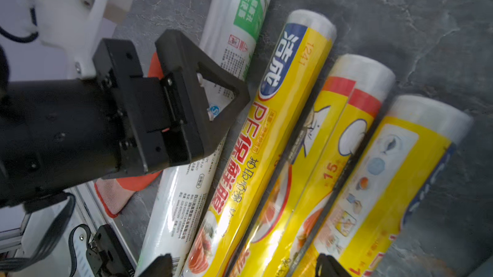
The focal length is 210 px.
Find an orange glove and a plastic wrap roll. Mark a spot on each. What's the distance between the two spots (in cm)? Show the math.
Orange glove: pixel (115, 191), depth ≈ 29.5 cm
Plastic wrap roll: pixel (303, 47), depth ≈ 14.2 cm
Difference in the image plane ≈ 25.2 cm
Depth difference = 29.5 − 14.2 = 15.3 cm
Distance = √(difference in the image plane² + depth difference²) = √(25.2² + 15.3²) = 29.5 cm
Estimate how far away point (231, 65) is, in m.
0.168
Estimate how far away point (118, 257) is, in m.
0.285
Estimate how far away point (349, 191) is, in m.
0.129
